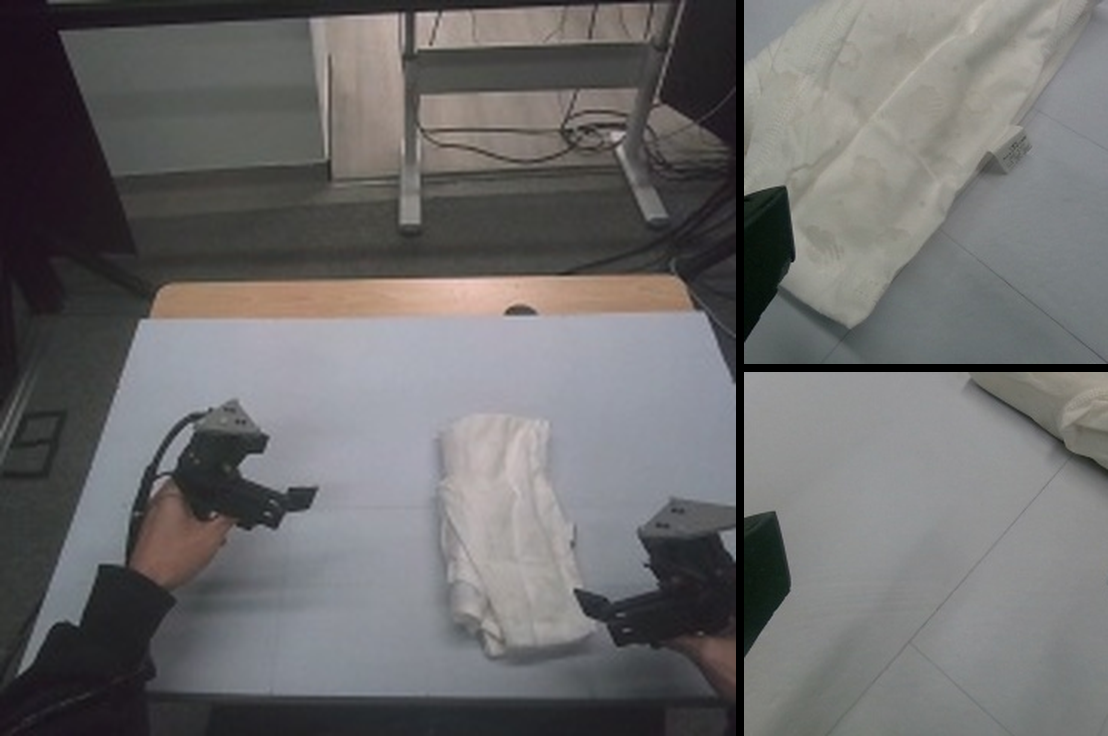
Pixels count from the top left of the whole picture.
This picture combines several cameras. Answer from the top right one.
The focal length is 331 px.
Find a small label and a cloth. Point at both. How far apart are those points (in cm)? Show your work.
Small label: pixel (1011, 150), depth ≈ 17.2 cm
Cloth: pixel (897, 129), depth ≈ 16.1 cm
Difference in the image plane ≈ 5.9 cm
Depth difference = 17.2 − 16.1 = 1.1 cm
Straight-line distance = √(difference in the image plane² + depth difference²) = √(5.9² + 1.1²) = 6.0 cm
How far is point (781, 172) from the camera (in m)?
0.151
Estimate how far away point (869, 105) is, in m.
0.165
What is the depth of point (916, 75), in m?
0.168
